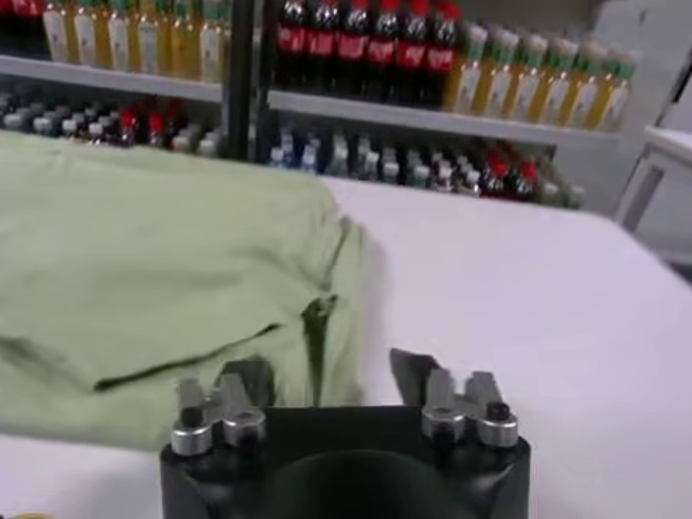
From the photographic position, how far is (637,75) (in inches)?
46.17

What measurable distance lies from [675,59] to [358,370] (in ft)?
3.934

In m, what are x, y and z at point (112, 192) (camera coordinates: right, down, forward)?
(-0.199, -0.057, 0.386)

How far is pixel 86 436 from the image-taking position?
0.192 meters

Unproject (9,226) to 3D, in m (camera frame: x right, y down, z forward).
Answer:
(-0.243, -0.024, 0.321)

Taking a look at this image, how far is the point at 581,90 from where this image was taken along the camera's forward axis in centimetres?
115.6

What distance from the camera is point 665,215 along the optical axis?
6.877 ft

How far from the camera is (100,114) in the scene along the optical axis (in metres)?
1.269

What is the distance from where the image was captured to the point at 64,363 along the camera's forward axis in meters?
0.222

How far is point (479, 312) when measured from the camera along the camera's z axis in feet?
1.059

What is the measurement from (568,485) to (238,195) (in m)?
0.323

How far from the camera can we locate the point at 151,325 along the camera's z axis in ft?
0.847

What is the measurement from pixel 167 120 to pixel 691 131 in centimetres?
185.7

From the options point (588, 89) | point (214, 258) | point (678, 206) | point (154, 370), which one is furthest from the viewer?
point (678, 206)

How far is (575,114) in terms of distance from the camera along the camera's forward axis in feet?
3.892

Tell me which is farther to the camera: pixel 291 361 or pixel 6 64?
pixel 6 64

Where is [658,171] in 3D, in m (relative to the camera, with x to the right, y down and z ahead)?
(0.675, -0.190, 1.048)

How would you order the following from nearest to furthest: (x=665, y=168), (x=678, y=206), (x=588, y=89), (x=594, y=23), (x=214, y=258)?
1. (x=214, y=258)
2. (x=665, y=168)
3. (x=588, y=89)
4. (x=594, y=23)
5. (x=678, y=206)

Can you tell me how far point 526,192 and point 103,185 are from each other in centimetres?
110.1

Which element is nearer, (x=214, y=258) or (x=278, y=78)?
(x=214, y=258)

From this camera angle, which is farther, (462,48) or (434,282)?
(462,48)

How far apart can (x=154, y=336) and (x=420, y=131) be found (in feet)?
4.209

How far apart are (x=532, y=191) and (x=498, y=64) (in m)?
0.341
